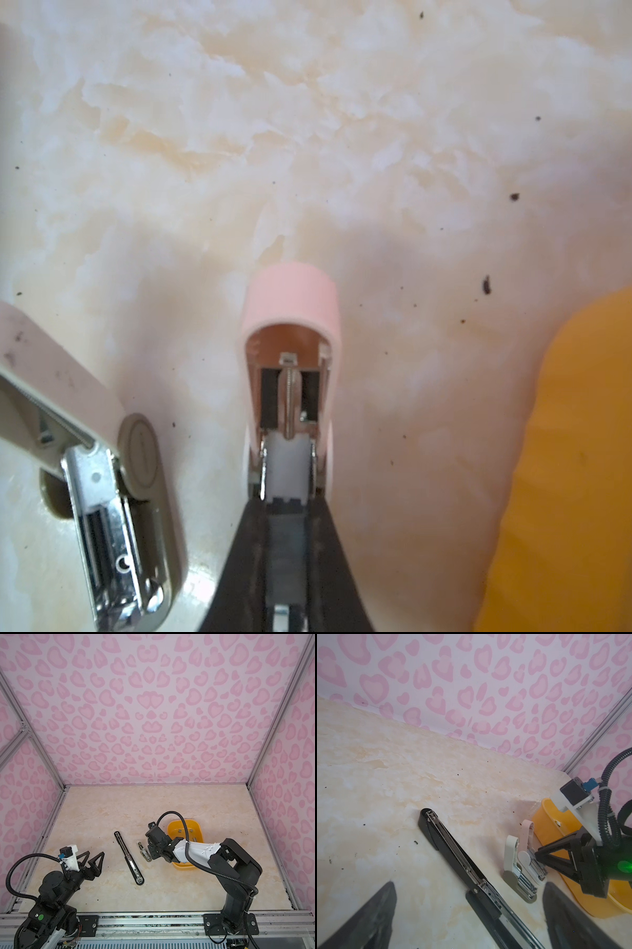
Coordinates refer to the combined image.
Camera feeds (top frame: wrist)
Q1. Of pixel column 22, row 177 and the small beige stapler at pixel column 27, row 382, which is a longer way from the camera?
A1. Pixel column 22, row 177.

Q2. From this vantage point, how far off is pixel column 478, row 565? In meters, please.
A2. 0.128 meters.

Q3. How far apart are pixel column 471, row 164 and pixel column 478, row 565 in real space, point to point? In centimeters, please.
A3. 14.0 centimeters.

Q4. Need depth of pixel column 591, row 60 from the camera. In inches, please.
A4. 6.3 inches.

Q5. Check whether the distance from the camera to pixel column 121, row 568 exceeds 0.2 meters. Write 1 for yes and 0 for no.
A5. 0

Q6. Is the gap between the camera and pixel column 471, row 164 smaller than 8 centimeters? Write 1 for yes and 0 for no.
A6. 0

